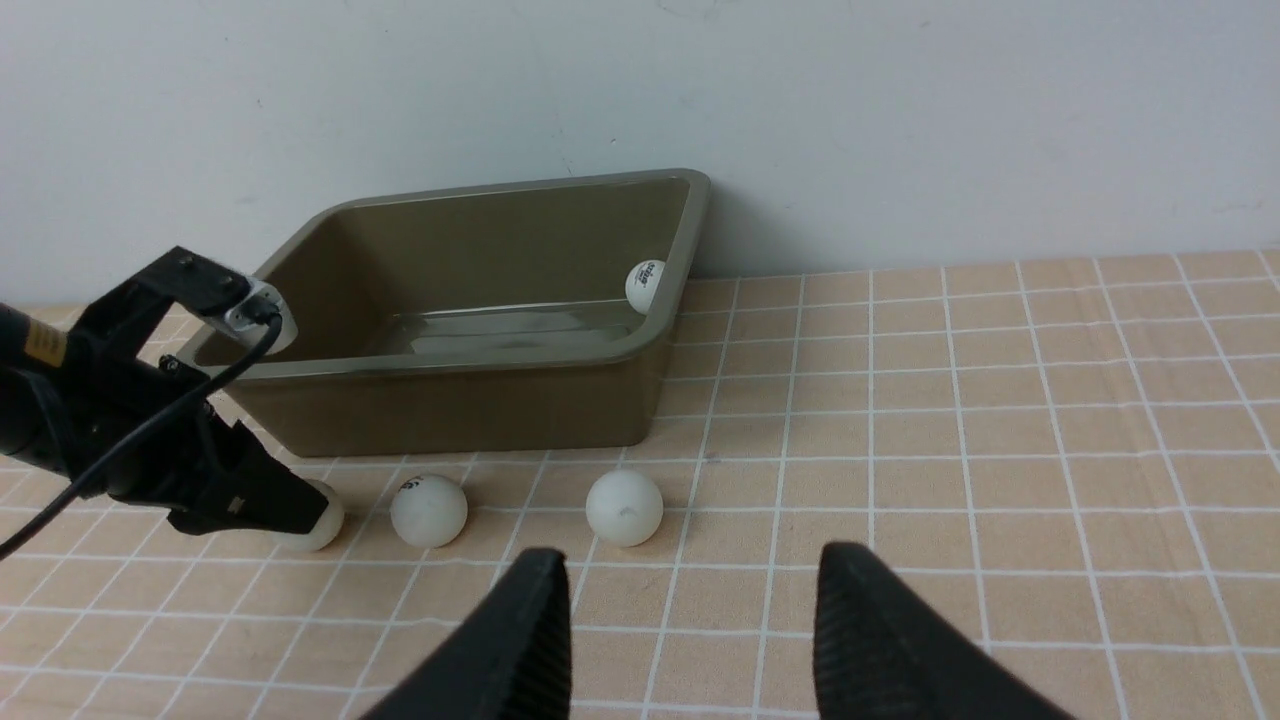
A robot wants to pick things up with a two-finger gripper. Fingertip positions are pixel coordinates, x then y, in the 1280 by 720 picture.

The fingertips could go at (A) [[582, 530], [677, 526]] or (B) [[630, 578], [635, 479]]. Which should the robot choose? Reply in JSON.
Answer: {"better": "A", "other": "blocked"}

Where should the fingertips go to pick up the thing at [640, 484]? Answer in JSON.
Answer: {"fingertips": [[578, 549], [680, 501]]}

